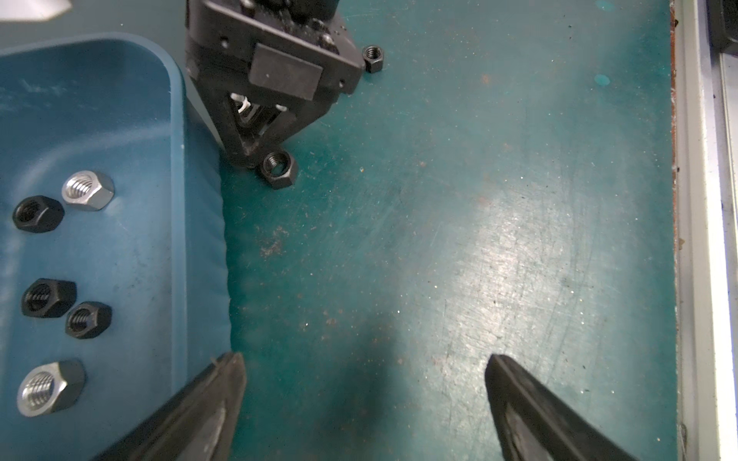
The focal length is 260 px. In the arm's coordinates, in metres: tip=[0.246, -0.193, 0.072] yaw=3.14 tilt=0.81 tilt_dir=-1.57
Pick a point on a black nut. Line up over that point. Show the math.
Black nut: at (278, 170)
Going straight down, the gripper lands at: (366, 350)
Offset right in the image ≈ -0.062 m
Offset up in the image ≈ 0.113 m
Image right, in the arm's axes = (cos(yaw), sin(yaw)) = (cos(3.14), sin(3.14)) = (-1.000, 0.002)
Image up, in the arm's axes = (-sin(yaw), cos(yaw)) = (-0.002, -1.000)
Move = offset right × image right + offset up × image up = -0.062 × (-1.000, 0.002) + 0.113 × (-0.002, -1.000) = (0.062, -0.113) m
Goal = tip + move = (0.246, -0.193) + (0.062, -0.113) = (0.308, -0.306) m
Distance to move = √(0.062² + (-0.113)²) = 0.129 m
Lined up to begin with (within 0.02 m)? 0.129 ≥ 0.02, so no
